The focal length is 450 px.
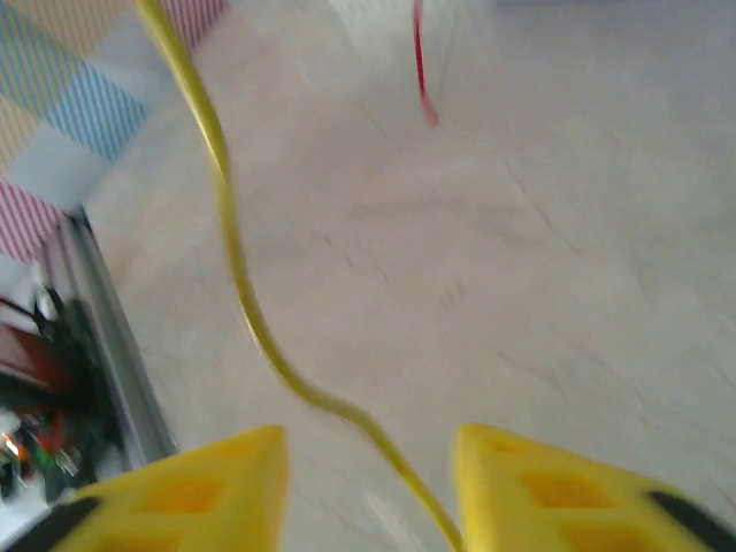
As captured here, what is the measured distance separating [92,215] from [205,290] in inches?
11.74

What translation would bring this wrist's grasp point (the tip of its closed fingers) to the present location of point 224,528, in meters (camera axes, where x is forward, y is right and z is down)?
(-0.034, -0.019, -0.002)

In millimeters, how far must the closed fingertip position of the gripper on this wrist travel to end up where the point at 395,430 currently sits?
99

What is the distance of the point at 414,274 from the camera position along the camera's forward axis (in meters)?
0.215

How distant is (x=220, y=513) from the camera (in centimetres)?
6.1

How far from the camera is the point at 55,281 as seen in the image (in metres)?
0.499

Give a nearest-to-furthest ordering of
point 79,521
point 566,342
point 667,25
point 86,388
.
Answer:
point 79,521, point 566,342, point 667,25, point 86,388

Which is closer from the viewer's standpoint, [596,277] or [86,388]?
[596,277]

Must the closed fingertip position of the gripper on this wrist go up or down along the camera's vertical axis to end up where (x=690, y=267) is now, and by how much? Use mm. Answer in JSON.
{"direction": "up", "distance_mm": 38}

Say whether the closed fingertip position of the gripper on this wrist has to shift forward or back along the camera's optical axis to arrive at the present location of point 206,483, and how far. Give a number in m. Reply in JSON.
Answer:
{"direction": "back", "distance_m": 0.022}

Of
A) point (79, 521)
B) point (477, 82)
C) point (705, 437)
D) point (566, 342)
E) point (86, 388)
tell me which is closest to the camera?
point (79, 521)

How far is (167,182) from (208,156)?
0.061 metres

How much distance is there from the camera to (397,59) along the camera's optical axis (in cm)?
29.6

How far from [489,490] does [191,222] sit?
1.140ft

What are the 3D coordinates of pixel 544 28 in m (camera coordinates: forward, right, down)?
(0.232, 0.094, -0.129)

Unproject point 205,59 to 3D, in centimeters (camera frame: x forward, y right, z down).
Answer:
(51.6, -18.1, -25.1)

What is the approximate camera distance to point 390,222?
9.36 inches

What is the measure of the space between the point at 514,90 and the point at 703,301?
13.6 cm

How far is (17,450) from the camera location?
0.351 meters

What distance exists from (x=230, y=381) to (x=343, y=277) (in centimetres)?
9.0

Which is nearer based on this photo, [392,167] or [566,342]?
[566,342]

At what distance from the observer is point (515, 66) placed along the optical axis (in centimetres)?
23.2

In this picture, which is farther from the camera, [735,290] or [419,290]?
[419,290]

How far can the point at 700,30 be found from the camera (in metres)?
0.182

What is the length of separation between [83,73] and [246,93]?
10.77 inches

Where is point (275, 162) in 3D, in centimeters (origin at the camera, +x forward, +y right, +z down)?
(33.0, -6.4, -8.4)

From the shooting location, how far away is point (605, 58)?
0.202 m
